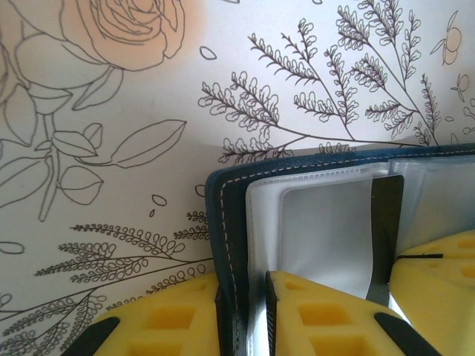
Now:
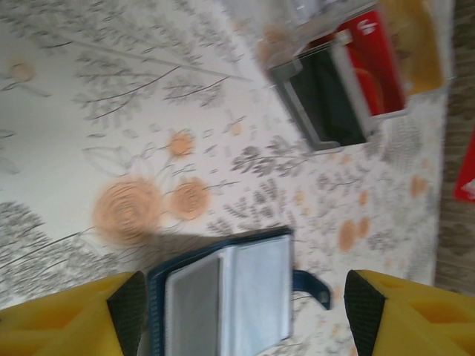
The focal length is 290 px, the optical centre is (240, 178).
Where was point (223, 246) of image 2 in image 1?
moved
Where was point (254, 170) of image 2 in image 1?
out of view
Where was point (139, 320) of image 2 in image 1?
on the gripper
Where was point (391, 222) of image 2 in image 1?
out of view
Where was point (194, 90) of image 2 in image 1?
out of view
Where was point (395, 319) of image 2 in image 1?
on the gripper
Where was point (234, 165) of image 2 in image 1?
out of view
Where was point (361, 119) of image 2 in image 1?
out of view
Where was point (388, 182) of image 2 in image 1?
out of view
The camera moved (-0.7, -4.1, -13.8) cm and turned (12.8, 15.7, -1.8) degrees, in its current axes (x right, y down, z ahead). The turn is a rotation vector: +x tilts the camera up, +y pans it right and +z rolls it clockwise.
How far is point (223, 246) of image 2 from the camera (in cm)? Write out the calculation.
Match in image 1: it moved, so can't triangulate
Depth ≈ 21.4 cm
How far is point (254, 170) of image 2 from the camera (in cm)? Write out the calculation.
Match in image 1: out of view, so can't triangulate
Depth ≈ 23.8 cm
